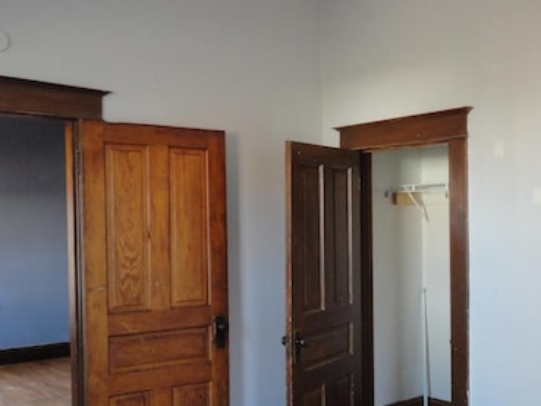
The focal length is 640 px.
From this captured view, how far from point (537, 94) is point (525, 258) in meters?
0.86

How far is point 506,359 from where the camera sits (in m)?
3.35

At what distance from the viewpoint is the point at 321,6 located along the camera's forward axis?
4694 mm

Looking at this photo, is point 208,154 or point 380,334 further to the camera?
point 380,334

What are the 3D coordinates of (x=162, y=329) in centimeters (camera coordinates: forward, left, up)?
(373, 62, -72)

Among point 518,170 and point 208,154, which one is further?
point 208,154

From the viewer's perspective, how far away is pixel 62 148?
8440 mm

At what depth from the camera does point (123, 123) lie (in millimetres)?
3693

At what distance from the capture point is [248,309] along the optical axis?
169 inches

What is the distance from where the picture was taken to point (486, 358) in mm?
3441

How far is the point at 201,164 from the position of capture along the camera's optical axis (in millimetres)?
3905

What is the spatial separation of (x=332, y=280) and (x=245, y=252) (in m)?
0.63

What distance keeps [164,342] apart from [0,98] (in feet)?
5.06

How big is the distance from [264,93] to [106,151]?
1238mm

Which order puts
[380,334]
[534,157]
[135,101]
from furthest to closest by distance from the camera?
[380,334], [135,101], [534,157]

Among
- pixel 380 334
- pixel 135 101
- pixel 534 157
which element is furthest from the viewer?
pixel 380 334

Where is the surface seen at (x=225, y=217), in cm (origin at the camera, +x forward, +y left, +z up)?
(396, 27, -9)

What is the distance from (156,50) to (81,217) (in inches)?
43.6

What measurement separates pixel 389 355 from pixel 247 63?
92.3 inches

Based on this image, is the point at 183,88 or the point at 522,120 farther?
the point at 183,88

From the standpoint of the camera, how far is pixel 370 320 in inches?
173

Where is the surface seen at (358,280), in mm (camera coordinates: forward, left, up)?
(4294, -596, -526)

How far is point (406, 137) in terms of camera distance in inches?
155
